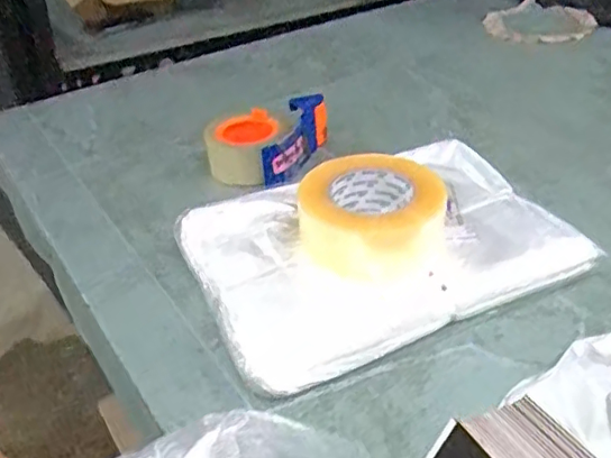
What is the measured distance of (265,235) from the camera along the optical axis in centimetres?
61.8

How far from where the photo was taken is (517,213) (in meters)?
0.638

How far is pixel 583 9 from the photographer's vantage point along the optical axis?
1.201m

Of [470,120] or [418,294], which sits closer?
[418,294]

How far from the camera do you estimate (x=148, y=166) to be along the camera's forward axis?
2.680 feet

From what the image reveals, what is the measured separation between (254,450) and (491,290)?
0.328 metres

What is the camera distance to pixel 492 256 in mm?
585

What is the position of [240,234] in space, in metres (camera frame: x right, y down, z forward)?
(-0.062, 0.005, 0.614)

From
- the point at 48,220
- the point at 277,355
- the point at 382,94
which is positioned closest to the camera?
the point at 277,355

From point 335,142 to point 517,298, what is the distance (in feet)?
1.204

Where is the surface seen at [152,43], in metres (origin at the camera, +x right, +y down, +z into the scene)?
(-0.414, -0.502, 1.711)

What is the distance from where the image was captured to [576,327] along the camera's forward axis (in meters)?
0.553

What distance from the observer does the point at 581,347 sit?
19.36 inches

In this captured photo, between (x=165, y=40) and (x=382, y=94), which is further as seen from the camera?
(x=165, y=40)

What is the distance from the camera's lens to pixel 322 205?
593mm

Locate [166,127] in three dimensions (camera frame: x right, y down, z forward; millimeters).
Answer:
(-195, -143, 895)

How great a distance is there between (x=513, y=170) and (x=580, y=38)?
0.506 meters

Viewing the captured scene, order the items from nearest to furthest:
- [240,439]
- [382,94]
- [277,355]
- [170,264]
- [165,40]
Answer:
[240,439], [277,355], [170,264], [382,94], [165,40]

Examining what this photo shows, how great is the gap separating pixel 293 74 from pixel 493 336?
62.6 cm

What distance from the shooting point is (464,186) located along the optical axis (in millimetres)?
679

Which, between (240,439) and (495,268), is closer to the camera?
(240,439)

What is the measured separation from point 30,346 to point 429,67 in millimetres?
1488

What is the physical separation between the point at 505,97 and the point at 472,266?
0.471 meters
